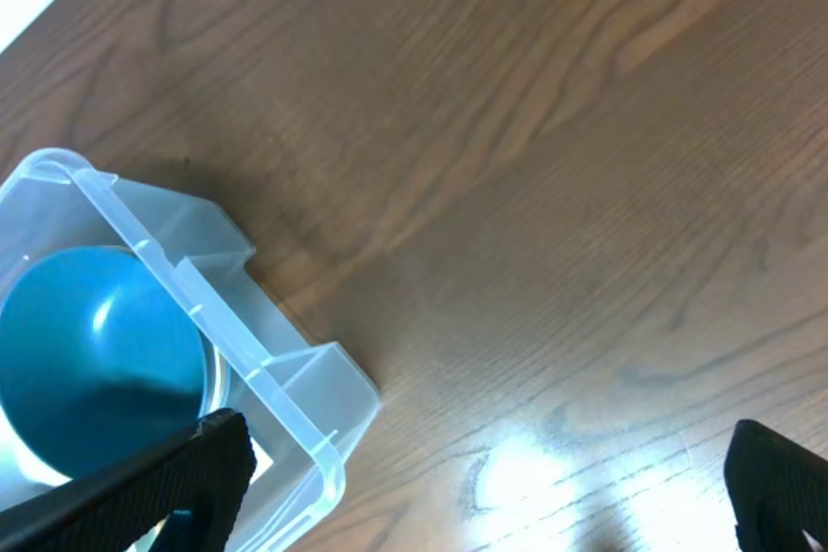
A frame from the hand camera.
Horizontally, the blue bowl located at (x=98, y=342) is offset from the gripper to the left.
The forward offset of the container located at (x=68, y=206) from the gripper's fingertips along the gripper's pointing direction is 24 centimeters.
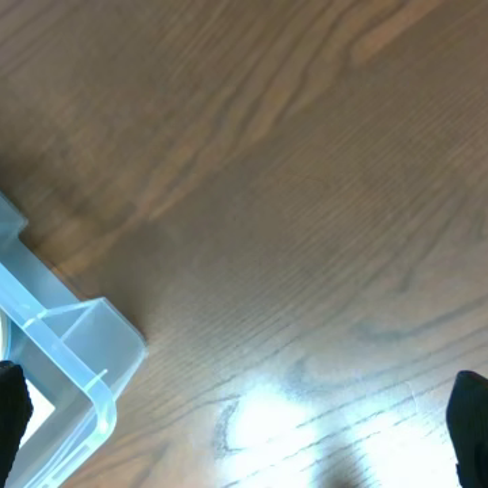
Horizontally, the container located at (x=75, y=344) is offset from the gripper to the left.
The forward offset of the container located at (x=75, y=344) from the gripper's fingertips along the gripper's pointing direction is 19 centimeters.
